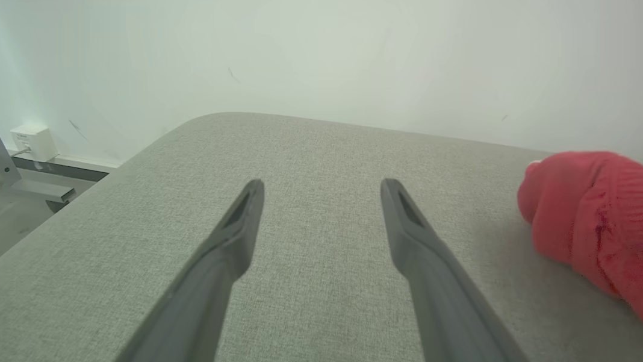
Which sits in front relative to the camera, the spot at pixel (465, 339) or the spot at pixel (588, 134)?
The spot at pixel (465, 339).
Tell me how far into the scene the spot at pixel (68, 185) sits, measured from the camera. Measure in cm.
I'd say 78.1 cm.
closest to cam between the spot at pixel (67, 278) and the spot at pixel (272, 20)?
Looks like the spot at pixel (67, 278).
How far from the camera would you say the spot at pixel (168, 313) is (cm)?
I'd estimate 6.0 cm.
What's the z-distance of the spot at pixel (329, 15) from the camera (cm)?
The camera is 53.8 cm from the spot at pixel (329, 15).
